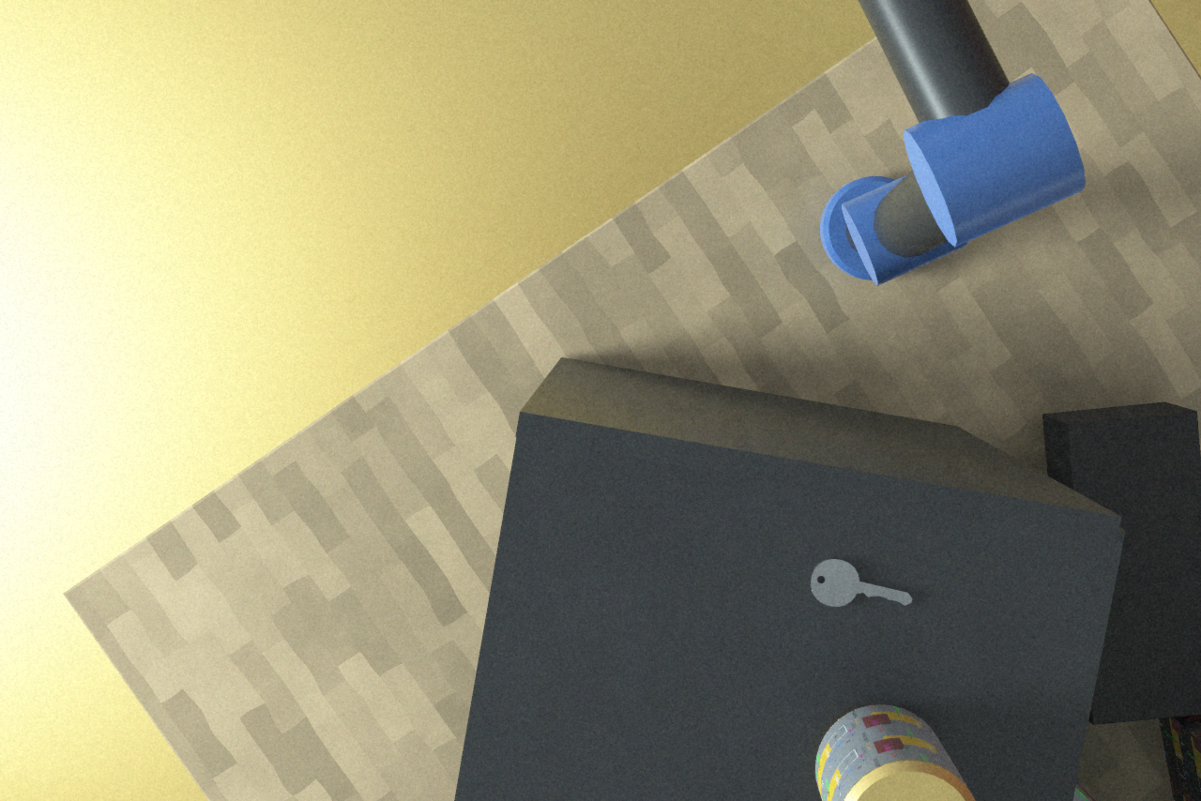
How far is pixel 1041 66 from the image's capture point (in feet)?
5.05

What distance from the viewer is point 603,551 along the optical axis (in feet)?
3.39

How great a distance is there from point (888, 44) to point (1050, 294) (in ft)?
2.10

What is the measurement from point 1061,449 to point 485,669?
61.5 centimetres

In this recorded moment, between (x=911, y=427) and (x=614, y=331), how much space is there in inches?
9.82

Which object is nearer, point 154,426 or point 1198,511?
point 1198,511

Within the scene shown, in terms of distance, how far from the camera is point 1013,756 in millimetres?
1037

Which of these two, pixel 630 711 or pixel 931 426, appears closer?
pixel 630 711

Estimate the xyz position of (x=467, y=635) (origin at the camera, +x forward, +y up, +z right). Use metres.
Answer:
(1.580, -0.183, -0.103)

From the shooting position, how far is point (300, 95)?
2.38 meters

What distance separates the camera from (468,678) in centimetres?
158.3

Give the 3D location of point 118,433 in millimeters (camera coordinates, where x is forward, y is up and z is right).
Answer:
(2412, -40, -572)

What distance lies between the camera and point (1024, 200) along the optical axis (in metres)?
0.93

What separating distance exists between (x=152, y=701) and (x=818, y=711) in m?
0.72

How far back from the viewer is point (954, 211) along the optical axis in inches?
36.32

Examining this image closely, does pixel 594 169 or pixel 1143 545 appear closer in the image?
pixel 1143 545

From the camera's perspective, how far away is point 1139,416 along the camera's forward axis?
1.47 meters
